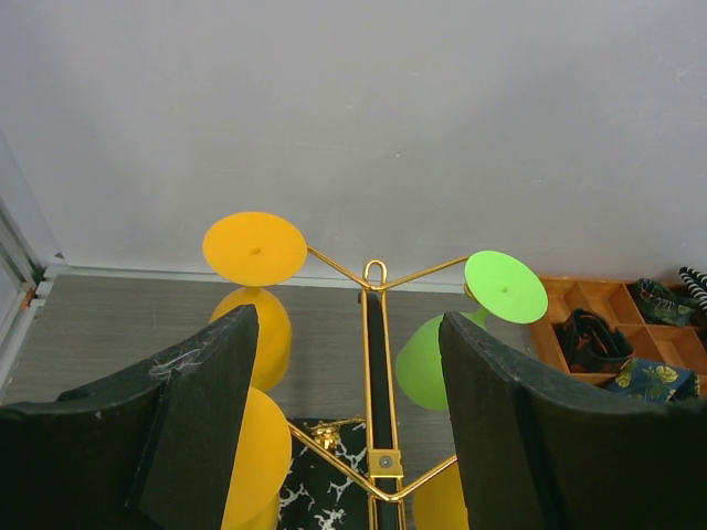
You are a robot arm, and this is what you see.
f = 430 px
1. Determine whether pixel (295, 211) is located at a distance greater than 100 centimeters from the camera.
Nope.
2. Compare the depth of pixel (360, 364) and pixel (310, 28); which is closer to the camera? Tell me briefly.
Should be pixel (310, 28).
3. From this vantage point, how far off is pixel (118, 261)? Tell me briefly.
Around 62.6 centimeters.
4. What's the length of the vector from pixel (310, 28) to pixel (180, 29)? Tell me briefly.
approx 11.9 centimeters
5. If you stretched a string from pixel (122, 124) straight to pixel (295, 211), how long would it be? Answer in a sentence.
My estimate is 22.2 centimeters.
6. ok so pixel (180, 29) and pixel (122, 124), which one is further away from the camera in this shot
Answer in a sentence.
The farther one is pixel (122, 124).
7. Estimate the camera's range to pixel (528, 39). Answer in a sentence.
It's roughly 42.4 centimeters from the lens.
